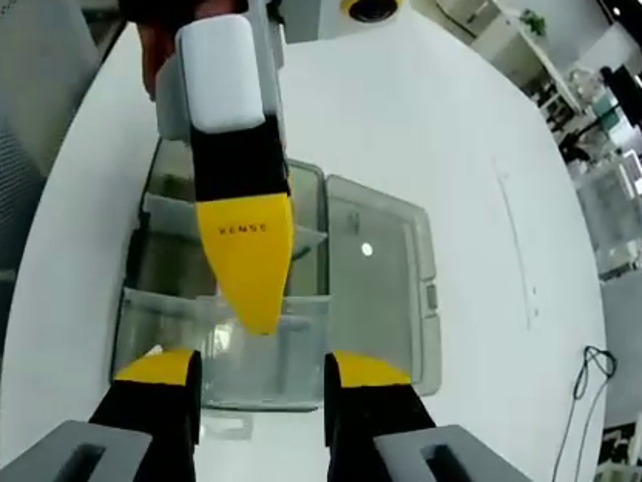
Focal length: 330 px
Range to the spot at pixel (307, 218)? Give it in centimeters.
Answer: Estimated at 23.4 cm.
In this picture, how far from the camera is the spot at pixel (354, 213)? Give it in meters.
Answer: It's roughly 0.256 m from the lens.
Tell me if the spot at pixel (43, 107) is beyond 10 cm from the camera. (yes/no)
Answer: Yes
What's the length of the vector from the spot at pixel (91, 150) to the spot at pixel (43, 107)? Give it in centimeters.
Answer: About 6.2 cm.
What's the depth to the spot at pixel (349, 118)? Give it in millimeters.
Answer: It's roughly 341 mm from the lens.
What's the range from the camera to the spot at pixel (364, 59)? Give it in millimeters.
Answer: Depth: 412 mm.
